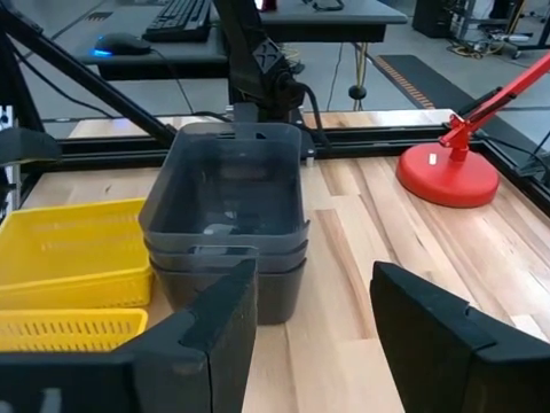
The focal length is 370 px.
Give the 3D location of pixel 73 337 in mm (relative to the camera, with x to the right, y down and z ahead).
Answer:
(-177, 116, 328)

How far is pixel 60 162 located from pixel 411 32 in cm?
496.5

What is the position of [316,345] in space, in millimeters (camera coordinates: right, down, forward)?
(40, 132, 349)

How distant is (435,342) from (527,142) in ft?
9.401

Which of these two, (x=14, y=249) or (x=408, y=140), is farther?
(x=408, y=140)

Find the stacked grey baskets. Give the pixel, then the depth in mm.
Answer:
(227,218), 490 mm

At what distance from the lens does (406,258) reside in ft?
1.444

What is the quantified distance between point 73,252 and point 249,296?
0.405 meters

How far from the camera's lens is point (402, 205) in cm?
52.1

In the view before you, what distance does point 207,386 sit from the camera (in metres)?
0.056

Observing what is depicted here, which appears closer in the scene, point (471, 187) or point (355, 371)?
point (355, 371)

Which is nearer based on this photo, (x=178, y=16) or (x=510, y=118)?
(x=178, y=16)

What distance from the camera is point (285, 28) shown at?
33.33 inches

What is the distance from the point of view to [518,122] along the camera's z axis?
2639 mm

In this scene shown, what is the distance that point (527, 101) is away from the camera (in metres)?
2.952

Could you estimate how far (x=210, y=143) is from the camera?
17.75 inches

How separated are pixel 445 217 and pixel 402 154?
0.436ft

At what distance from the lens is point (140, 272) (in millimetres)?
347
